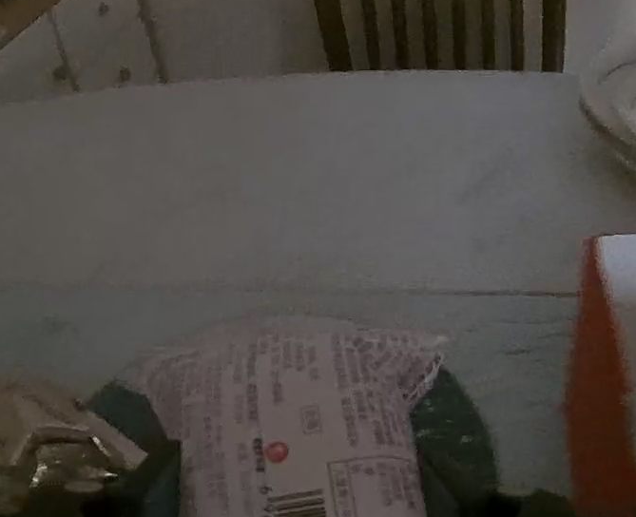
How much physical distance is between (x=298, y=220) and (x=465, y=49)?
86.0 cm

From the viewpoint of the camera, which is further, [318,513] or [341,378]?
[341,378]

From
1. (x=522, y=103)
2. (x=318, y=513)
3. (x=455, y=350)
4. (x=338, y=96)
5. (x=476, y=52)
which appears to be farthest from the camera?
(x=476, y=52)

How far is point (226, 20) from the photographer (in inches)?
53.53

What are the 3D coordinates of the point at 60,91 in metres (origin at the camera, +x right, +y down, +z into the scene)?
(-0.422, -0.279, 1.097)

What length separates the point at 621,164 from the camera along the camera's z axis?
1.664ft

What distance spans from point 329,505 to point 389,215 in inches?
15.45

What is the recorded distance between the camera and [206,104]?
0.69 metres

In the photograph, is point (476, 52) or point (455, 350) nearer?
point (455, 350)

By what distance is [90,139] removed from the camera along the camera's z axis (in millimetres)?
681

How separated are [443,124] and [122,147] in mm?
298

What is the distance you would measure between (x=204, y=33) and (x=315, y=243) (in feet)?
3.37

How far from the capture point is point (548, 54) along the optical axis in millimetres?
1134

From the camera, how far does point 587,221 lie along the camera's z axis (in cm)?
46.4

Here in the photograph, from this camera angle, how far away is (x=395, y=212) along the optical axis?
50.5 cm

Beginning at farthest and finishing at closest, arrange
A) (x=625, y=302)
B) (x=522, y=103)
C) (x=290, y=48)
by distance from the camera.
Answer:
(x=290, y=48)
(x=522, y=103)
(x=625, y=302)

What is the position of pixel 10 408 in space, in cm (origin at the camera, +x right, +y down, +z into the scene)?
(-16.1, 7.7, 34.2)

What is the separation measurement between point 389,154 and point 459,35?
2.521 ft

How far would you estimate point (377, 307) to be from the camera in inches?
17.11

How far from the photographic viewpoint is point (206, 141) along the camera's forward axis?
0.63 m

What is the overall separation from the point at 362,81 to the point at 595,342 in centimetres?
44.5

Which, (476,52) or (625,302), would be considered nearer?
(625,302)

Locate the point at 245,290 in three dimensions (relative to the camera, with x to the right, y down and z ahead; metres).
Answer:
(-0.048, 0.021, 0.467)
